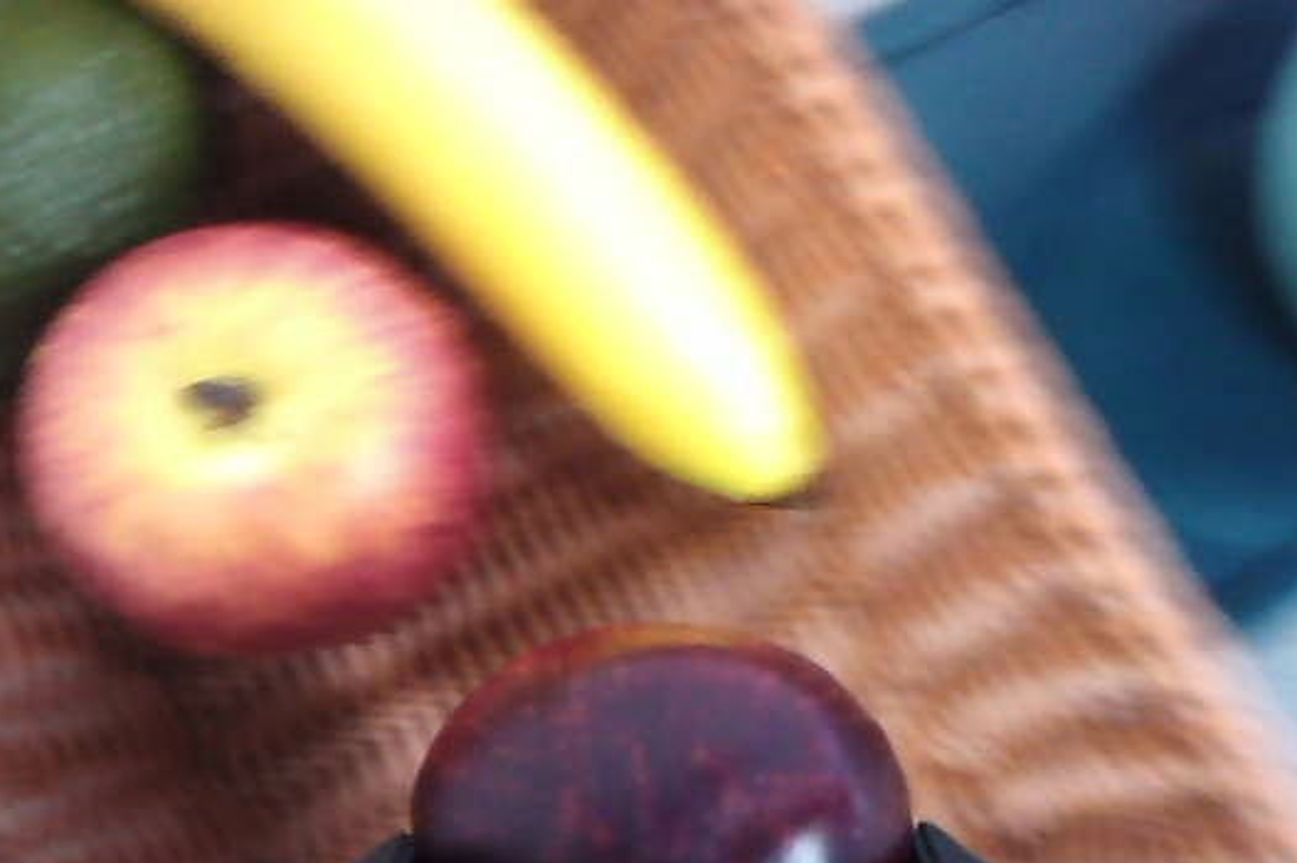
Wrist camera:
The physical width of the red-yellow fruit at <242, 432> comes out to 2.7 inches.
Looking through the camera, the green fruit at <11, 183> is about 7.0 inches away.
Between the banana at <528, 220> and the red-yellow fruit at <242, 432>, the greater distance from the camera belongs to the banana.
